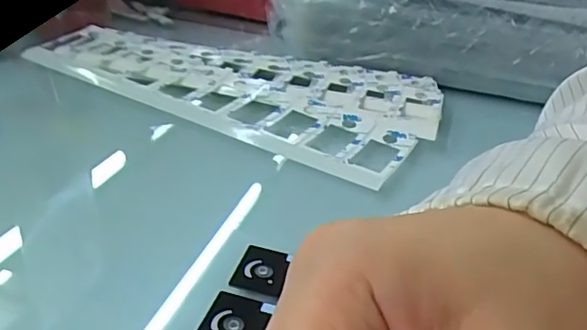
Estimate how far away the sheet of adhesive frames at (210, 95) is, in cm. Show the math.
Endpoints: (21, 54), (440, 122)
True size ≈ 32.1 cm
Size in the image = √((440 - 21)² + (122 - 54)²) = 424 px
Focal length ≈ 540 px
Depth = focal length · true size / size in the image = 540 · 32.1 / 424 = 40.9 cm
